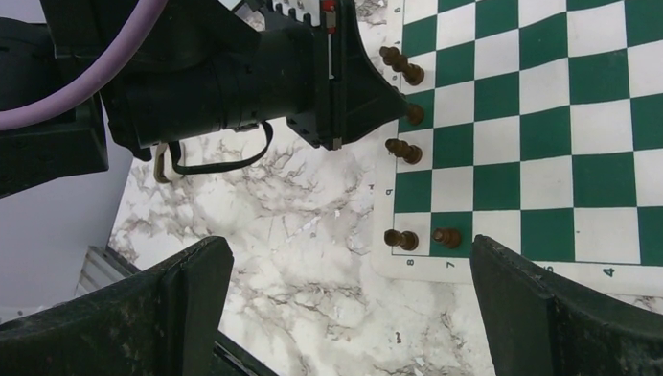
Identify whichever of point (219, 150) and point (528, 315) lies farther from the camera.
Point (219, 150).

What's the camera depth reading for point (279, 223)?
46.9 centimetres.

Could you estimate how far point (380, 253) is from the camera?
37.1 centimetres.

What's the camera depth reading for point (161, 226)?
63.8 centimetres.

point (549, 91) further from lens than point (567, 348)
Yes.

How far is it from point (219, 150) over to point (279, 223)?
16.7 centimetres.

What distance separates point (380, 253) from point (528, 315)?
28.0 centimetres.

